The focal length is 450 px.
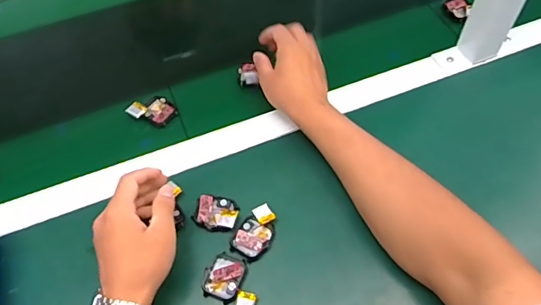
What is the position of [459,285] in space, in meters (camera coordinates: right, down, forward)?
(0.167, 0.117, 0.399)

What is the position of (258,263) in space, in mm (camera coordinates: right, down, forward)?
(-12, 116, 474)

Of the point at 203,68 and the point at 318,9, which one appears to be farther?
the point at 203,68

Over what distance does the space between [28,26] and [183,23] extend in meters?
0.427

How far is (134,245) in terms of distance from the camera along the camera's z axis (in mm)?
412

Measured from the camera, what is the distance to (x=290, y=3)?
1.115m

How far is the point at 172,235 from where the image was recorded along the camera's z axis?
430 millimetres

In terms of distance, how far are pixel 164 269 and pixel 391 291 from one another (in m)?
0.222

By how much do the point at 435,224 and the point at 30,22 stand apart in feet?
2.749

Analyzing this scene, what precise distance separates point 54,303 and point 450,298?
0.413 meters

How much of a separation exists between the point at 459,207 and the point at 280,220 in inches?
7.13

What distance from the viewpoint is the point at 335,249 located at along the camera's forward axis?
0.474m

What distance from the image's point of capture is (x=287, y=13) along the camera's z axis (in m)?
1.153

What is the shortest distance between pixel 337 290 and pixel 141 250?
0.649ft

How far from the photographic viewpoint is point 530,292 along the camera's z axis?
35.8cm

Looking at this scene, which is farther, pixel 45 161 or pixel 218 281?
pixel 45 161

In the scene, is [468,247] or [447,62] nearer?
[468,247]

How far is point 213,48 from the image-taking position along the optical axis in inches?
50.30

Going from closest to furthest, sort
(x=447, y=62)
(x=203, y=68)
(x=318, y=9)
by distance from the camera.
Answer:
(x=447, y=62), (x=318, y=9), (x=203, y=68)

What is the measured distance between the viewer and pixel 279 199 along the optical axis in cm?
50.1

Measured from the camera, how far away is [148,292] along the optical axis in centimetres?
40.6

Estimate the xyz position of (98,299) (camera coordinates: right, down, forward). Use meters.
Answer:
(-0.152, 0.130, 0.401)

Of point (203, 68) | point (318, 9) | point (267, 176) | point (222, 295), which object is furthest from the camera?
point (203, 68)
